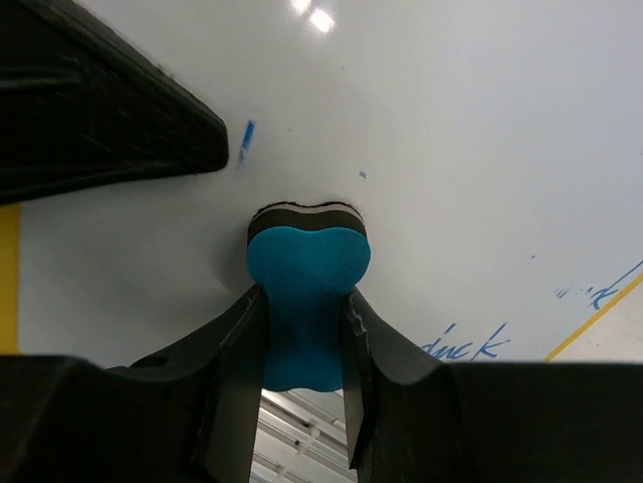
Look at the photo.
**Depth to the blue eraser at (305,256), please. Give it in centimeters.**
12.3

**delta depth the surface at (609,327) vs the surface at (155,156) (centimeters)?**
29.5

**Camera distance of the blue writing at (464,347) (centimeters)?**
16.7

